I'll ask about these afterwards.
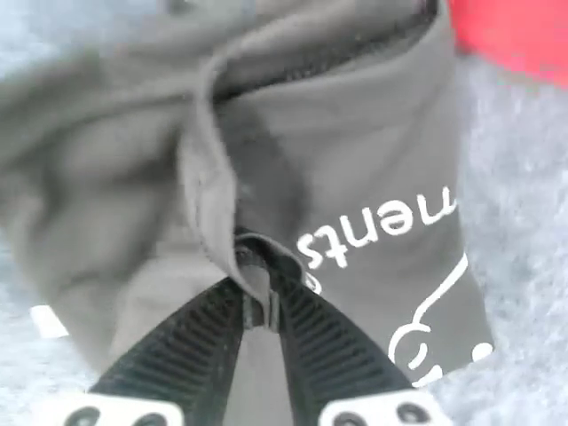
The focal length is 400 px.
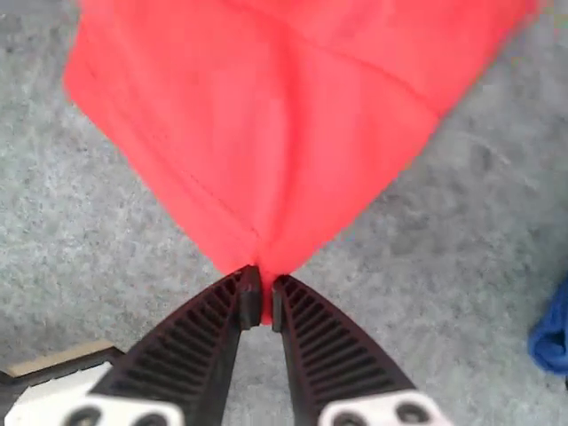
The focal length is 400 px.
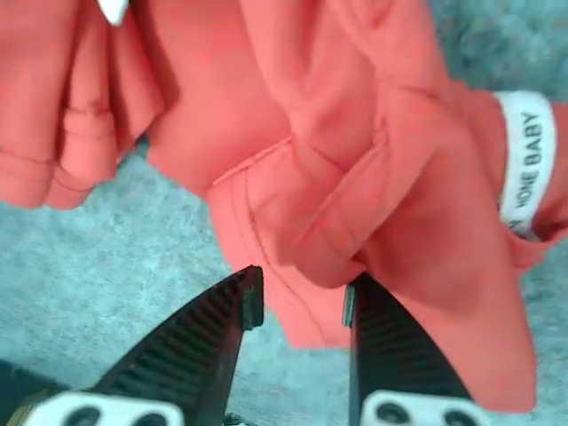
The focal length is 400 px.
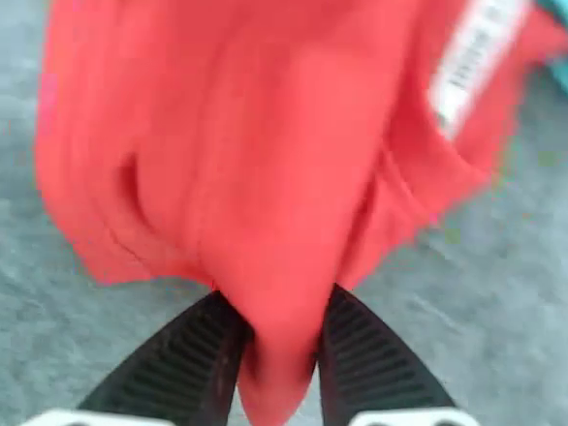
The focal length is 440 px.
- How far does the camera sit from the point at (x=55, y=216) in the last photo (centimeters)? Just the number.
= 12.9
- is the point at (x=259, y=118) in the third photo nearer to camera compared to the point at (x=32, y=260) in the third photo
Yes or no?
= yes
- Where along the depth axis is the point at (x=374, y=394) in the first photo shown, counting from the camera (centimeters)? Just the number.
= 8.1
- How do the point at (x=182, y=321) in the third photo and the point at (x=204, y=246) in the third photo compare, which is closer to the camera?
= point at (x=182, y=321) in the third photo
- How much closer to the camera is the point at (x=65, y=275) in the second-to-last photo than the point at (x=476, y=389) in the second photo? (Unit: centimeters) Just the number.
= 6.3
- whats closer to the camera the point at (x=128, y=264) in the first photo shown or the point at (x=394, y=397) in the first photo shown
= point at (x=394, y=397) in the first photo shown
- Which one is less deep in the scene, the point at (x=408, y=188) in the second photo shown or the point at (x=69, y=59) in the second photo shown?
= point at (x=69, y=59) in the second photo shown
